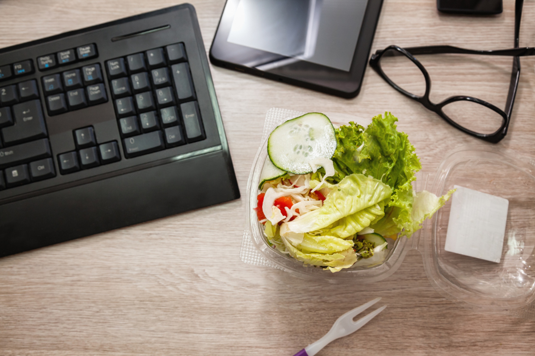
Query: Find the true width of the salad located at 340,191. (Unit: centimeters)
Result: 15.4 cm.
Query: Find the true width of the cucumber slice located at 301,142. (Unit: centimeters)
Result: 5.8 cm.
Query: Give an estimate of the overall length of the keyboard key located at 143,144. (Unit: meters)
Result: 0.035 m.
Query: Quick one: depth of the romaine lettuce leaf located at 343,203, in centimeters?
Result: 32.8 cm.
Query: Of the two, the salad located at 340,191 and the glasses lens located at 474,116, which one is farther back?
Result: The glasses lens.
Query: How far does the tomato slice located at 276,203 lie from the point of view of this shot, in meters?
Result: 0.339 m.
